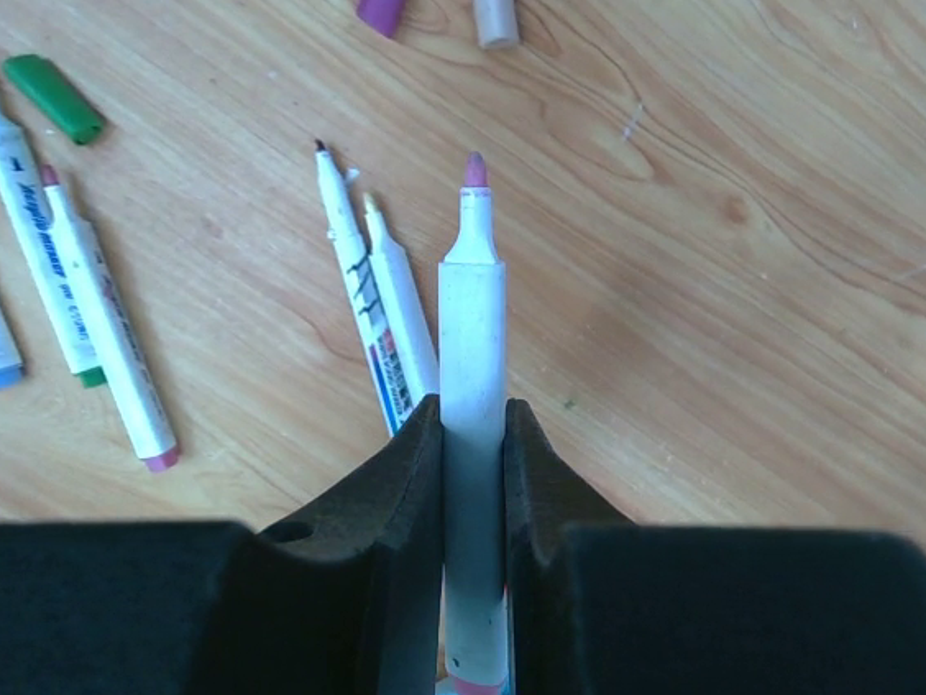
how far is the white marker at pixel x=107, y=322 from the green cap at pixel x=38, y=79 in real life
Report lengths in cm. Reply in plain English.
approx 8.3 cm
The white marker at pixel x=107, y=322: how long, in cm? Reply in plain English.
Roughly 11.2 cm.
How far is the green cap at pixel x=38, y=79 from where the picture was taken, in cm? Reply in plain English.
It's roughly 20.9 cm from the lens.
